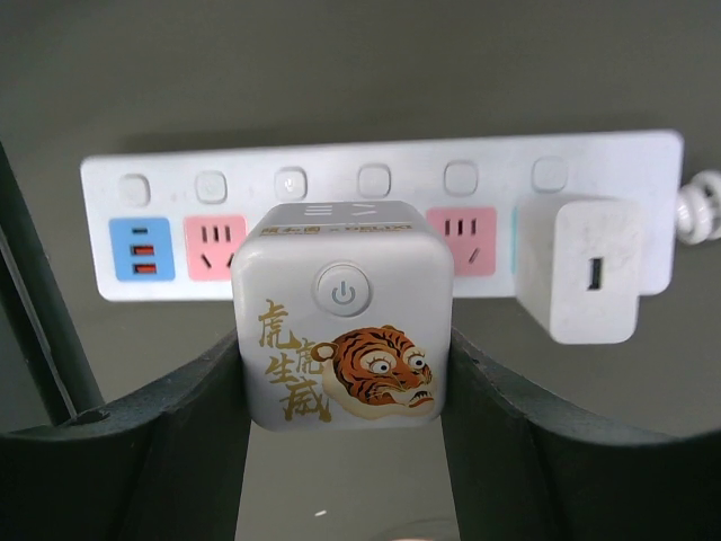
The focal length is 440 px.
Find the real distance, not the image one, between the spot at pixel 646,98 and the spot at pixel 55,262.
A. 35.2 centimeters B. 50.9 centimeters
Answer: A
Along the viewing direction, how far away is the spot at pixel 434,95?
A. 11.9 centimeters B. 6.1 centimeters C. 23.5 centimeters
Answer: C
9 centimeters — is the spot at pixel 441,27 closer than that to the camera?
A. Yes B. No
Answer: B
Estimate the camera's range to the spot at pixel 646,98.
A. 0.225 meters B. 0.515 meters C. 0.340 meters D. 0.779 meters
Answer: A
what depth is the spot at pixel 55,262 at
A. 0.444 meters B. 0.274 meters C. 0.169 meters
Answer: B
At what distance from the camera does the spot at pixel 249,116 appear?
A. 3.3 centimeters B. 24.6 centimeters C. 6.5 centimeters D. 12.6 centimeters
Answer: B
